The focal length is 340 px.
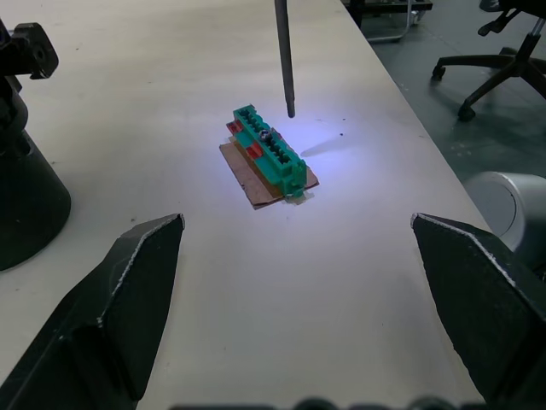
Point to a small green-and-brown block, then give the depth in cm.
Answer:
(269, 154), 12.9 cm

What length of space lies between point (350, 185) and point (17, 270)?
0.411ft

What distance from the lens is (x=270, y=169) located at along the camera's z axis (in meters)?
0.131

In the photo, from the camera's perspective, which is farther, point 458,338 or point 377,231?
point 377,231

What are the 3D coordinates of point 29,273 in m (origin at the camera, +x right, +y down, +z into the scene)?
(-0.083, 0.024, 0.114)

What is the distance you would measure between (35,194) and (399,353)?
0.125 meters

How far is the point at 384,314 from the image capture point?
0.099 m

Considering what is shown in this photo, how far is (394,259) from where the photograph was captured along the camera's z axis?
111mm

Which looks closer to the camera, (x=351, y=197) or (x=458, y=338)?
(x=458, y=338)

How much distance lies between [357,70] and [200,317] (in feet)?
0.548

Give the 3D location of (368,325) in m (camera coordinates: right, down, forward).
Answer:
(0.028, 0.035, 0.096)

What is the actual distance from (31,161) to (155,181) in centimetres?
4.4

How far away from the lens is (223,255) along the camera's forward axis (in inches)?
4.46

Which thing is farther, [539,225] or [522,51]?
[522,51]

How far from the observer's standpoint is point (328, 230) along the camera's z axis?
0.396 feet

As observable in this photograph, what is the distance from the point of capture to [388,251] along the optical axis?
113mm

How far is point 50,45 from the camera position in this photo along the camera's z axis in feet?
0.330

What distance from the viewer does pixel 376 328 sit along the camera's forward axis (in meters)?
0.096
